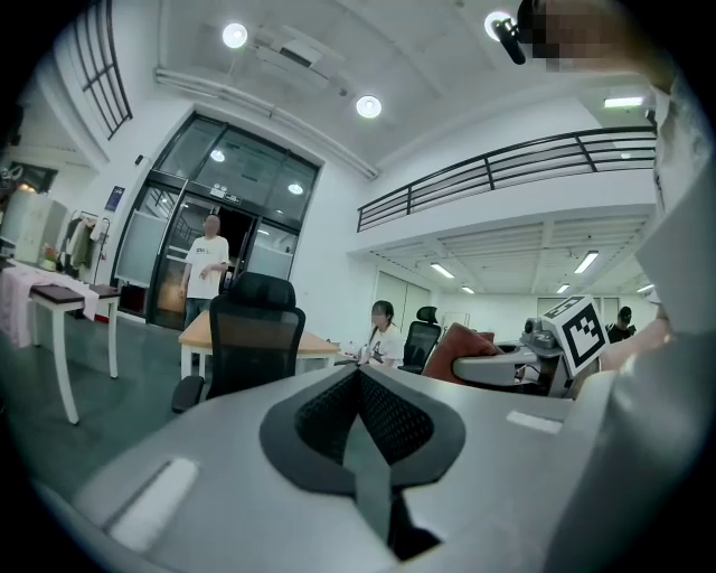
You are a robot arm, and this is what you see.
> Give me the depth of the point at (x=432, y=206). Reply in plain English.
The camera is 2.66 meters from the point at (x=432, y=206).
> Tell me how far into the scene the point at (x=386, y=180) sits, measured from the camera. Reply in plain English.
I'd say 3.81 meters.
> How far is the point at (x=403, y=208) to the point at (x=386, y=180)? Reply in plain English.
1.35 meters or so.
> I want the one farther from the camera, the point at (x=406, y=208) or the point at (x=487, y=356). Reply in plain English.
The farther one is the point at (x=406, y=208).
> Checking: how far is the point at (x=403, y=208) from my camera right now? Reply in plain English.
Close to 3.07 meters.
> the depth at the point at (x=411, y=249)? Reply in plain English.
I'd estimate 3.74 meters.
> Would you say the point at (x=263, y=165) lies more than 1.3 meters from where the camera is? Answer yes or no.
yes
